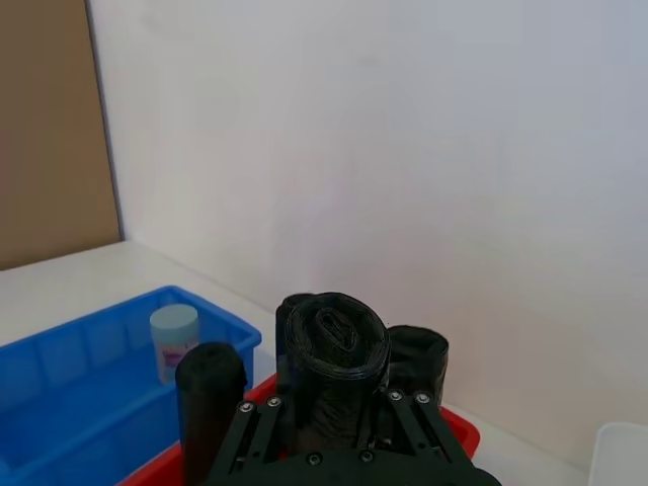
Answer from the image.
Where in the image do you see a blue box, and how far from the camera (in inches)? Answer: 61,406, 16.0 inches
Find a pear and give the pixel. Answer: I can't tell, because I don't see any pear.
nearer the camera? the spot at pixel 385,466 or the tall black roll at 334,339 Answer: The spot at pixel 385,466
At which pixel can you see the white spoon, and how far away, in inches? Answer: I can't answer that: there isn't a white spoon in the photo.
